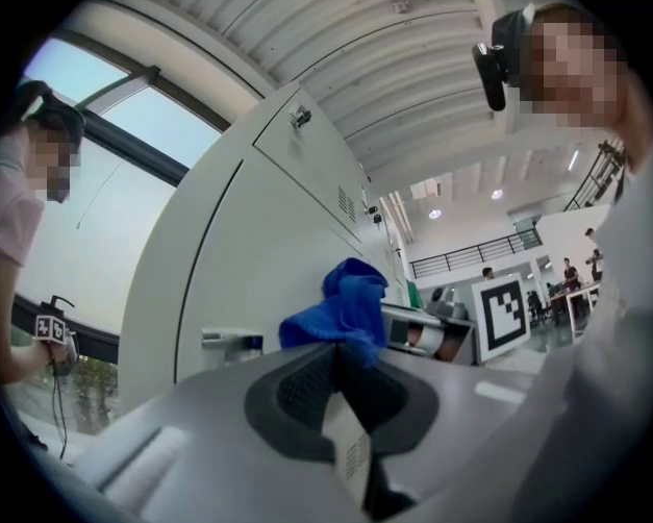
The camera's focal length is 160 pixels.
distance camera the point at x=426, y=215
In m, please. No need to be exact.
Roughly 5.2 m.

distance camera the point at x=426, y=241
In m, please. No need to be exact.
Roughly 5.4 m.

distance camera the point at x=226, y=134
In m, please. No need to be exact.
Roughly 0.1 m.

